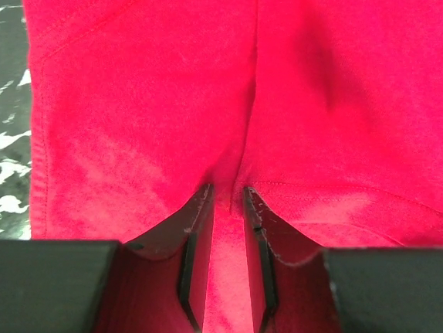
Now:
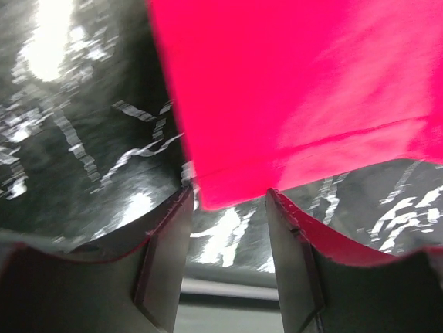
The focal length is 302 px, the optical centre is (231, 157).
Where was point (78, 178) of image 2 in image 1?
out of view
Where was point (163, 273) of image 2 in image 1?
on the gripper
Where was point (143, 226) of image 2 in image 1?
on the gripper
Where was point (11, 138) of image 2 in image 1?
out of view
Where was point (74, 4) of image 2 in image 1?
out of view
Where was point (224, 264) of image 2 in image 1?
out of view
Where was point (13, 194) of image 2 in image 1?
out of view
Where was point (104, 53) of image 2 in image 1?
out of view
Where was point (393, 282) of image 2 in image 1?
on the gripper
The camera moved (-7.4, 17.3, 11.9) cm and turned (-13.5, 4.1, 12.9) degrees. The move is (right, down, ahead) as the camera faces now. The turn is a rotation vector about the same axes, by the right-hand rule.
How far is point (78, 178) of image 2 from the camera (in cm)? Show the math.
Same point in image 1: out of view, so can't triangulate
Estimated depth ≈ 13.3 cm
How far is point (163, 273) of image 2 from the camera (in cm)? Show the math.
Same point in image 1: it moves with the camera, so can't triangulate
Estimated depth ≈ 9.3 cm
